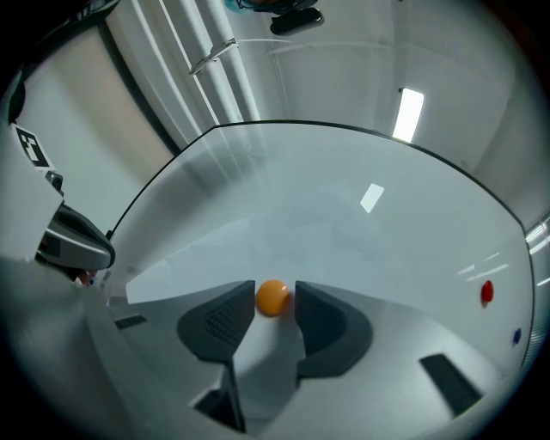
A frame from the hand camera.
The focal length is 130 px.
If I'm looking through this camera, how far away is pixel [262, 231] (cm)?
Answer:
14.7 cm
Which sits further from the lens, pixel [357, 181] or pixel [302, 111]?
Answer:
Pixel [302, 111]
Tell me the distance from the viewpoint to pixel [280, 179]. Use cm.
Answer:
19.0 cm
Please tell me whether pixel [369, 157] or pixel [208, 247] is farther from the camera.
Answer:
Pixel [369, 157]
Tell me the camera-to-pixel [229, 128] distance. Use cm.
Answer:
40.1 cm
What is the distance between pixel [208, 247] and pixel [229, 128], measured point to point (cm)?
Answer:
44.3 cm
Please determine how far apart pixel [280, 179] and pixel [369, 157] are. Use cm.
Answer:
15.9 cm
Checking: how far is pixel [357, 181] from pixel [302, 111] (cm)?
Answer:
201.1 cm
